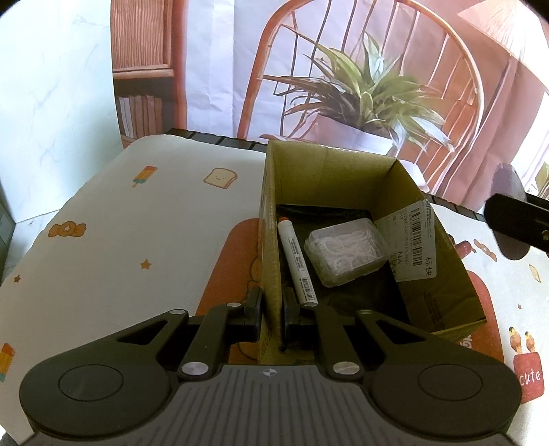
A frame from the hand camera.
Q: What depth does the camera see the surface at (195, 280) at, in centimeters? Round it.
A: 24
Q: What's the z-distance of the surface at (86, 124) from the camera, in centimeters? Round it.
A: 74
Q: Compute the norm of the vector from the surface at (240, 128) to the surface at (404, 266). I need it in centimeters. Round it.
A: 38
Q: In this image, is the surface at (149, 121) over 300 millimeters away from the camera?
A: yes
